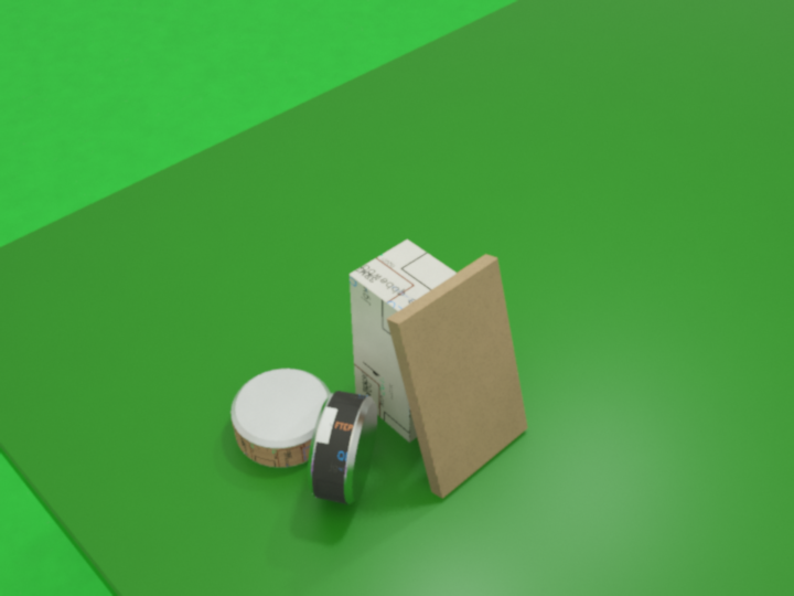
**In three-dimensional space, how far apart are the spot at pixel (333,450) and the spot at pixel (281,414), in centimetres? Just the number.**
9.1

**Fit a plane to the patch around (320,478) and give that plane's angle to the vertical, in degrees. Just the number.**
16

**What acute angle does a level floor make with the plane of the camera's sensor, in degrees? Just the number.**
47

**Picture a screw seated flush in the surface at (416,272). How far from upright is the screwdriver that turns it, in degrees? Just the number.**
0

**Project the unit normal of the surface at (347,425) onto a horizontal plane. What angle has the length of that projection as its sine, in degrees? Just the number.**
13

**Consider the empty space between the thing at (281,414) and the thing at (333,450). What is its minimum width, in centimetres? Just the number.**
0.5

